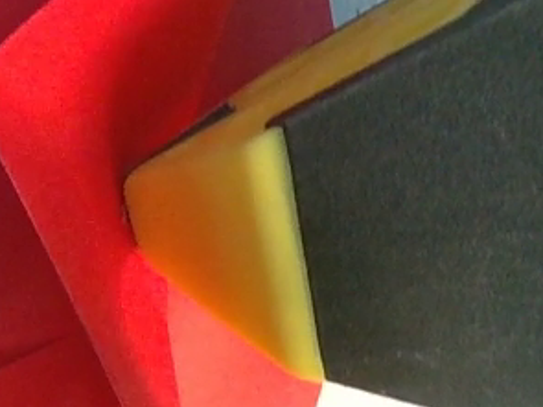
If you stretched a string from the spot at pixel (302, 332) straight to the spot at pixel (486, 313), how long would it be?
Approx. 2.3 cm
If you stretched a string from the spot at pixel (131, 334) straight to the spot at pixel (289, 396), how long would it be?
Approx. 4.2 cm
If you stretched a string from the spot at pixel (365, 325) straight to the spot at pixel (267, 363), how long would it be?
Approx. 5.6 cm
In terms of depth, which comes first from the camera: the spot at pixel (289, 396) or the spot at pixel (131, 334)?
The spot at pixel (131, 334)
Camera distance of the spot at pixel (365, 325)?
Approx. 9.1 cm
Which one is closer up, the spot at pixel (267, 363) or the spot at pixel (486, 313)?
The spot at pixel (486, 313)
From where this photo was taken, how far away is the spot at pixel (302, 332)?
Approx. 9.3 cm
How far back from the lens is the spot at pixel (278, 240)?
Approx. 8.8 cm
